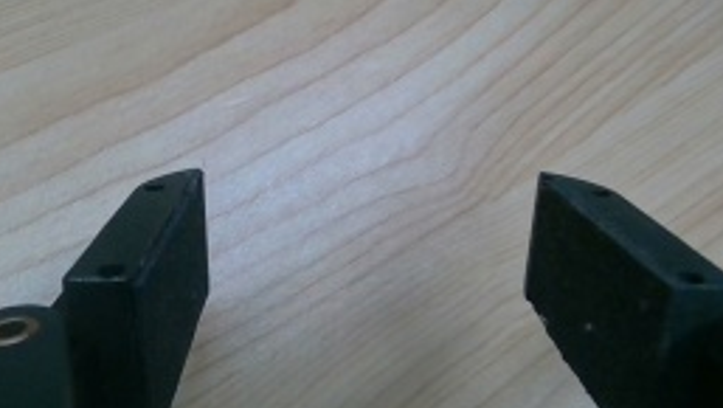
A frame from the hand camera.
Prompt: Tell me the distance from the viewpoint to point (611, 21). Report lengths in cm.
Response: About 17.8 cm

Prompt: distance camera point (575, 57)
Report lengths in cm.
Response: About 16.8 cm

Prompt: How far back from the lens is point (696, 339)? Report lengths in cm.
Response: About 7.3 cm

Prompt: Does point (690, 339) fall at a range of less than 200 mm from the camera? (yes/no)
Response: Yes

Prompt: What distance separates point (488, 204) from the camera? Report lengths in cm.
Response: About 14.0 cm

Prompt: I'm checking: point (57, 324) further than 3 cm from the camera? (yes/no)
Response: Yes

